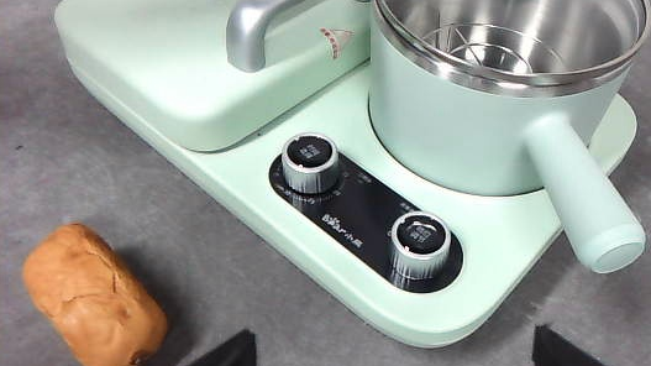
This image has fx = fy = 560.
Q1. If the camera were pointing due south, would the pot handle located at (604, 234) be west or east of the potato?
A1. West

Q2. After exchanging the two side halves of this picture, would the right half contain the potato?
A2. Yes

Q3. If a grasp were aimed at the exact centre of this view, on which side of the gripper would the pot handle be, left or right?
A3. Right

